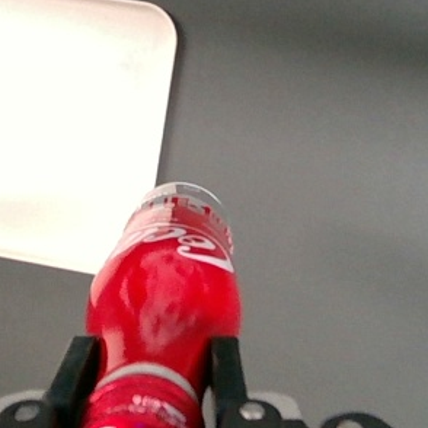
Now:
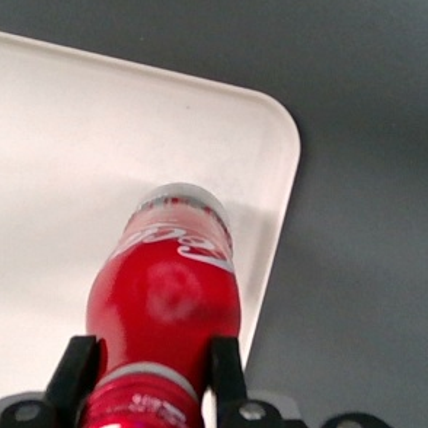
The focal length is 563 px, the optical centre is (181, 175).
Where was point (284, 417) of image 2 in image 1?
on the gripper
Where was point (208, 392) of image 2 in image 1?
moved
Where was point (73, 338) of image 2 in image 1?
on the gripper
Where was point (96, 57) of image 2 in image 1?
out of view
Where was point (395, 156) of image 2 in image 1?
[241, 37]
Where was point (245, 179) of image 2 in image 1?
[146, 61]
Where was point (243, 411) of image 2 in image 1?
on the gripper
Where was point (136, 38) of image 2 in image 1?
out of view
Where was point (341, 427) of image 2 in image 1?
on the gripper
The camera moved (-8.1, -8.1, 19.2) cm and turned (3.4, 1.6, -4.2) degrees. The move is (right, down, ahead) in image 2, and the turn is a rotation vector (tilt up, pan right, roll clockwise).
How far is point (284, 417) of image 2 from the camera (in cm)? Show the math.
In image 1: it moves with the camera, so can't triangulate
Depth ≈ 10.7 cm
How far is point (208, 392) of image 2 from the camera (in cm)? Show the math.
In image 1: it moved, so can't triangulate
Depth ≈ 13.6 cm
